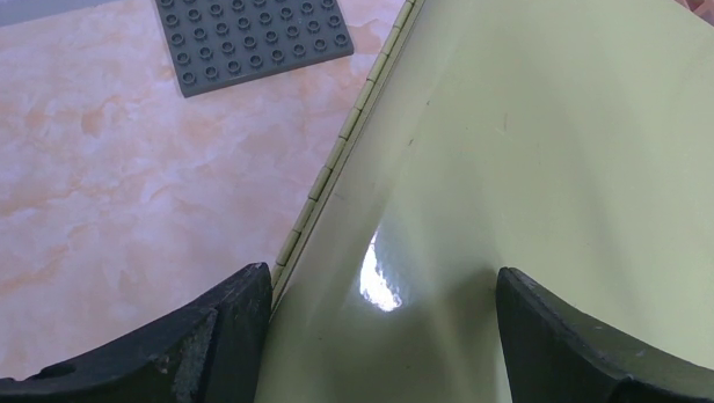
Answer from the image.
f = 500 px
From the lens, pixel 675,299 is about 0.164 m away.
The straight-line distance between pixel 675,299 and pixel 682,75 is 0.082 m.
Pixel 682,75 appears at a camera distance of 0.178 m.
